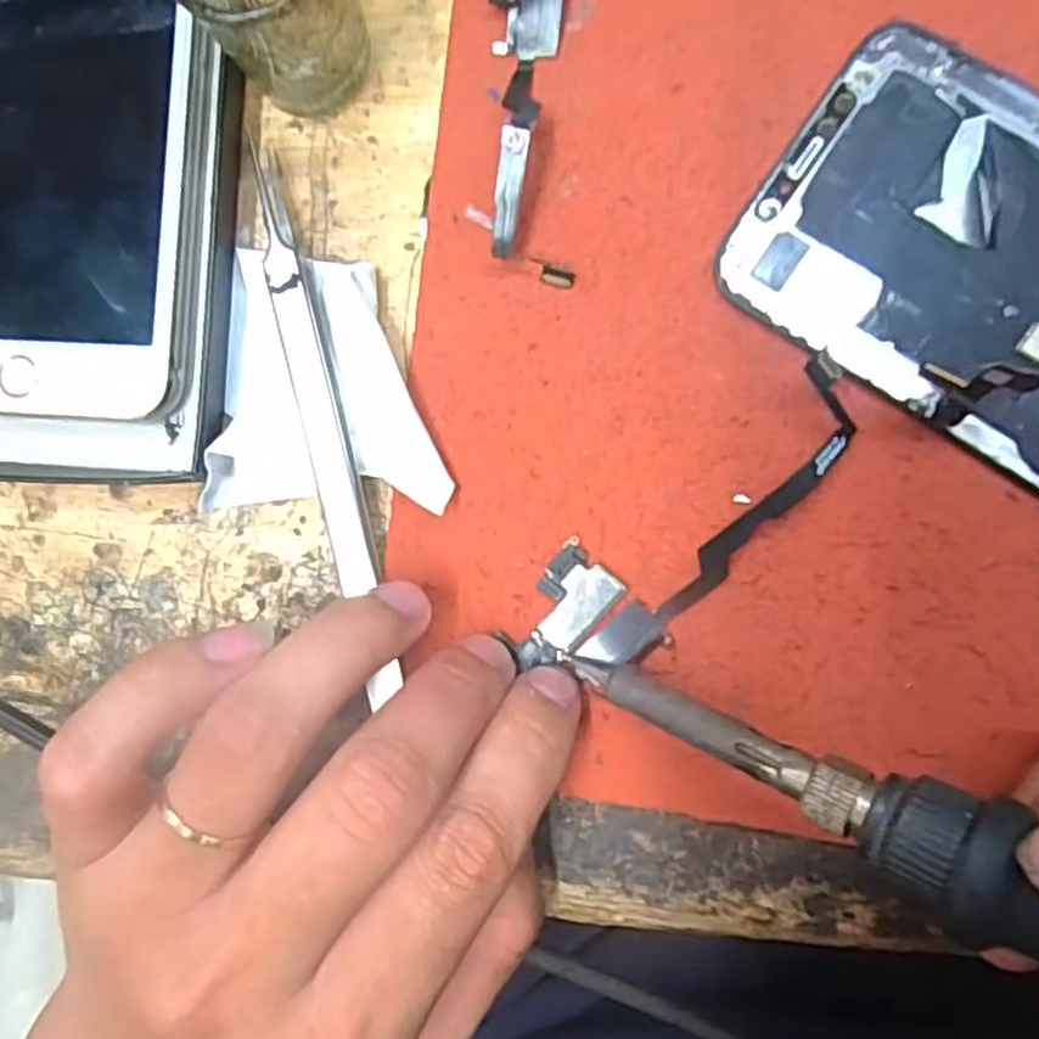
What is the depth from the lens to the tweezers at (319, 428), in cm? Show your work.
Opposite edges: (258, 145), (388, 700)
True size across the view ~ 13.4 cm
Size in pixels = sqrt((388 - 258)**2 + (700 - 145)**2) = 570 px
Focal length ~ 840 px
Distance from the camera = focal length * true size / size in pixels = 840 * 13.4 / 570 = 19.7 cm
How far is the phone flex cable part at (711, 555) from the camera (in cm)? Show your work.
Opposite edges: (520, 658), (847, 411)
True size across the view ~ 8.9 cm
Size in pixels = sqrt((847 - 520)**2 + (658 - 411)**2) = 410 px
Distance from the camera = focal length * true size / size in pixels = 840 * 8.9 / 410 = 18.2 cm
